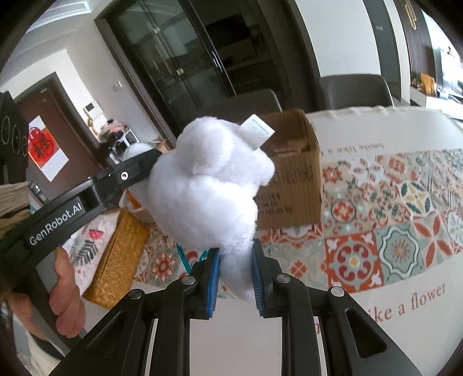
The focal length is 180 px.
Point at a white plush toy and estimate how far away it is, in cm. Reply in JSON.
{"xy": [200, 191], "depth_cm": 10.1}
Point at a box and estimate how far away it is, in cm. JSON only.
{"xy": [291, 199], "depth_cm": 24.5}
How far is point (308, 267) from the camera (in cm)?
24.6
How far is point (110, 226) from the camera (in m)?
0.335
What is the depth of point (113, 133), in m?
1.408
